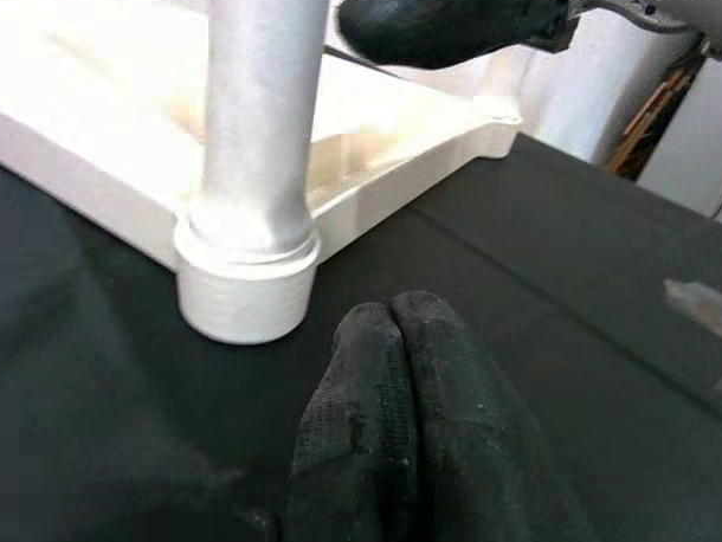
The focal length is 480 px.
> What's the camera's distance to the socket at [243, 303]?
17.7 cm
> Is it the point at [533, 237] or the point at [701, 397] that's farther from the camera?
The point at [533, 237]
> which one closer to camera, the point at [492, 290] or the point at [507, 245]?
The point at [492, 290]
